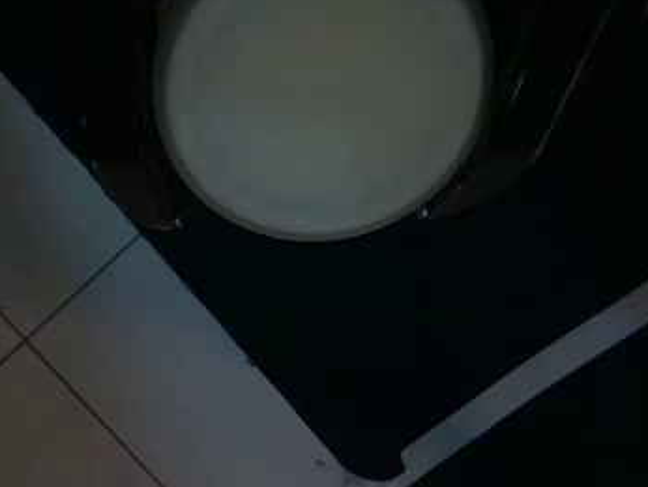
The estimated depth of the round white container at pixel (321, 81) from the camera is 76 millimetres.
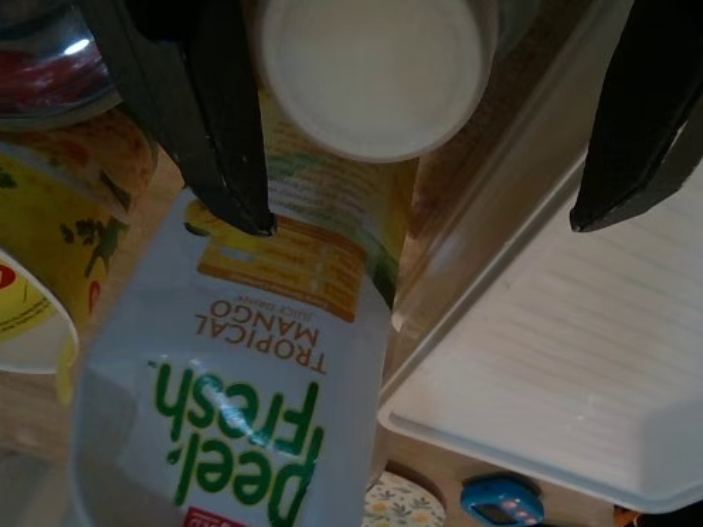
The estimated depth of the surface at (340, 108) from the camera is 101 millimetres.
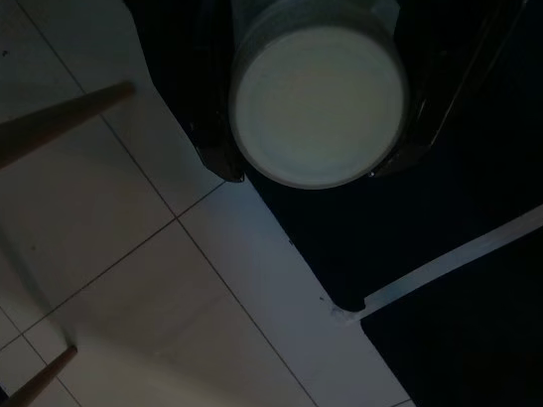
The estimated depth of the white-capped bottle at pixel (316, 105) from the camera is 70 millimetres.
